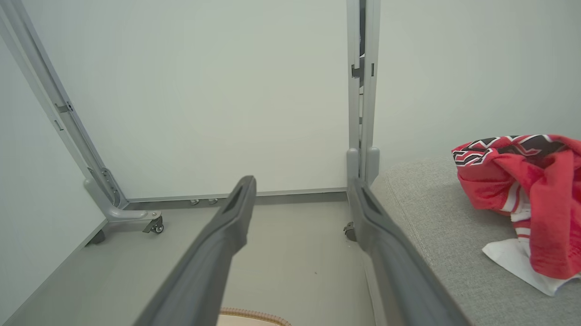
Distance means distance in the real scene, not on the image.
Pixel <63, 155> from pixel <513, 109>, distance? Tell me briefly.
Roughly 1.42 m.

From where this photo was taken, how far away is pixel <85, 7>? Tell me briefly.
Estimated at 0.64 m.

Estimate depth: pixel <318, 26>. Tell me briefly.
Around 0.62 m.

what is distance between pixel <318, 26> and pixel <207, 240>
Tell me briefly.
About 0.68 m apart.

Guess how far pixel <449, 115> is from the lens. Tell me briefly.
Close to 0.70 m.

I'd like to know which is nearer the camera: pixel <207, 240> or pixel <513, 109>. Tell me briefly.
Pretty sure it's pixel <207, 240>.

